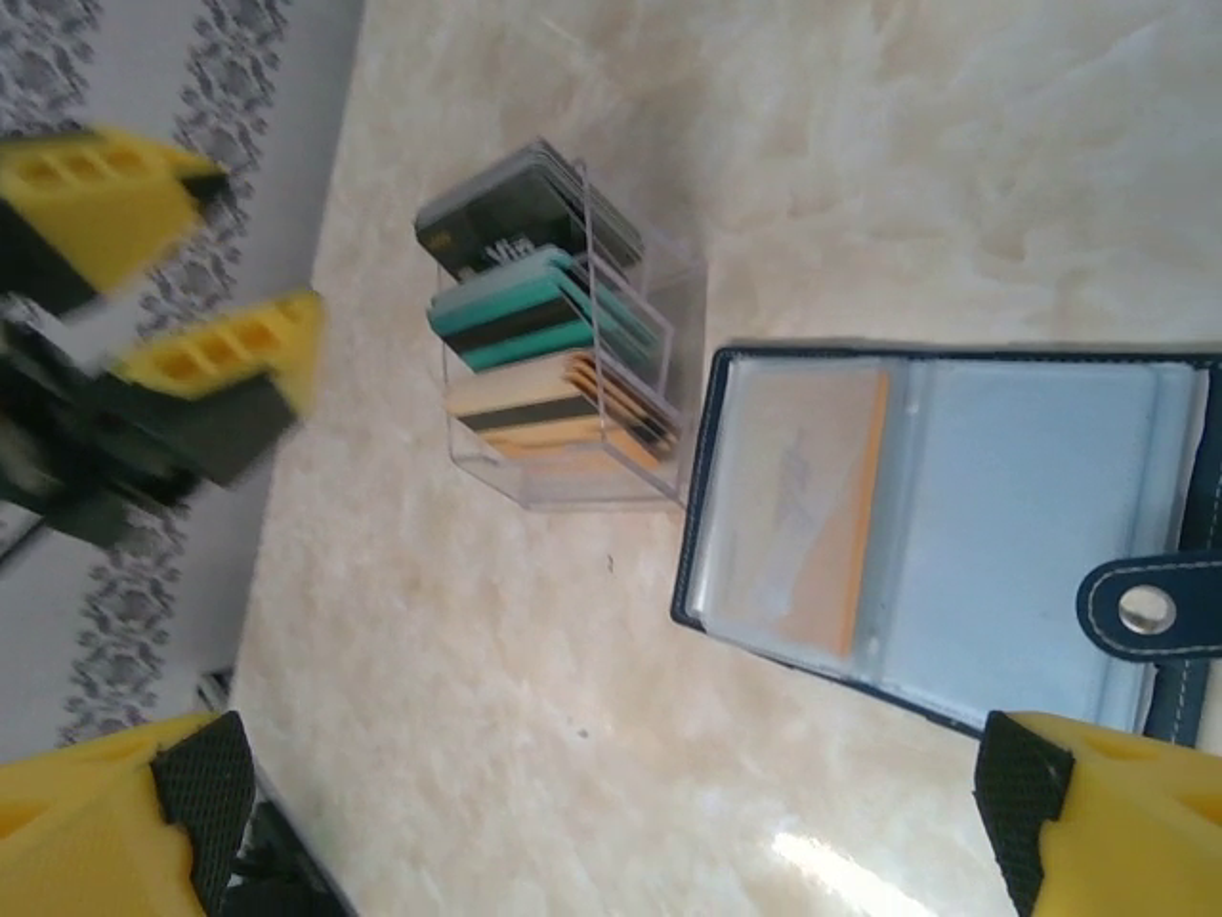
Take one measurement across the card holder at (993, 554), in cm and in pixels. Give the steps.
Actual size ≈ 10.1 cm
Opposite edges: (905, 707), (963, 353)
Apparent size = √((963 - 905)² + (707 - 353)²) = 359 px
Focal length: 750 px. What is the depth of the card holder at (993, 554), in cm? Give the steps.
Distance = focal length · actual size / apparent size = 750 · 10.1 / 359 = 21.1 cm
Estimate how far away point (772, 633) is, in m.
0.242
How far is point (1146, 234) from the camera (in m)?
0.187
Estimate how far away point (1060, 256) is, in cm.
20.1
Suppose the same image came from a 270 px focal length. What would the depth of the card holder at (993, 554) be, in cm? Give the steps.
Distance = focal length · actual size / apparent size = 270 · 10.1 / 359 = 7.6 cm
